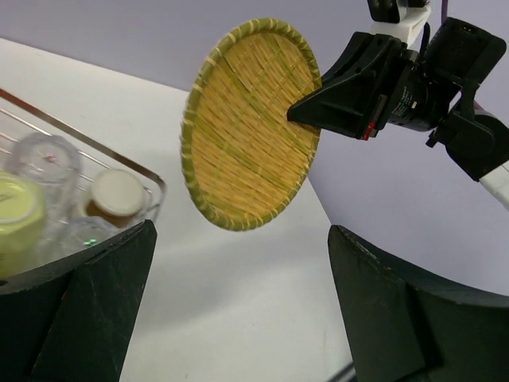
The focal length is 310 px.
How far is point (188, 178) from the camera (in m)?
0.217
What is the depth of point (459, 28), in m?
0.318
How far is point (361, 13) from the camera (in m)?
0.766
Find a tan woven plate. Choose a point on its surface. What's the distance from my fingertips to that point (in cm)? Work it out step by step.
Where the fingertips would meet: at (241, 230), depth ≈ 14.9 cm
Tan woven plate: at (248, 158), depth ≈ 27.5 cm
Forward = object depth - fingertip depth = 27.5 - 14.9 = 12.6 cm
Right of the fingertips ≈ 0.2 cm
Down from the fingertips ≈ -4.8 cm
Distance = sqrt(forward^2 + right^2 + down^2) = sqrt(12.6^2 + 0.2^2 + (-4.8)^2) = 13.5 cm
